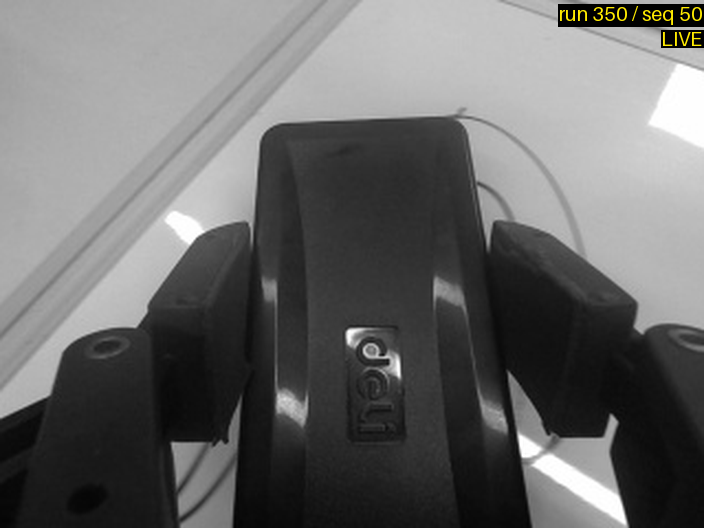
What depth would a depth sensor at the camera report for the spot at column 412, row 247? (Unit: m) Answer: 0.091
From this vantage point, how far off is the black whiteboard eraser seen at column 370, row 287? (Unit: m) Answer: 0.087
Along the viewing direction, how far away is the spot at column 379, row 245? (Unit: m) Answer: 0.091
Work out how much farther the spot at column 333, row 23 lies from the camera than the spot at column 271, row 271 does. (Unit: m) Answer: 0.082
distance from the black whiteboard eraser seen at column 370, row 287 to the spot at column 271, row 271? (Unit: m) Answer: 0.019
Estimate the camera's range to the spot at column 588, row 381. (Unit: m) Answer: 0.073
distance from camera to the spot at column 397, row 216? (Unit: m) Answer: 0.094
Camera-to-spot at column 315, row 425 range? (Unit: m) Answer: 0.076
